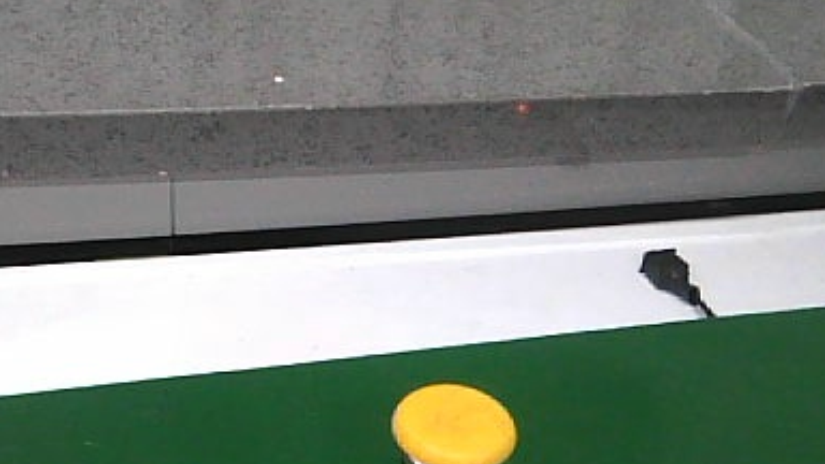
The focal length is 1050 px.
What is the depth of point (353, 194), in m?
0.624
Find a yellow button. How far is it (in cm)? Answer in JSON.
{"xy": [456, 428], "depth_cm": 31.7}
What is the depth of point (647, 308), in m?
0.612
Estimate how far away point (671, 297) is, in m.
0.619
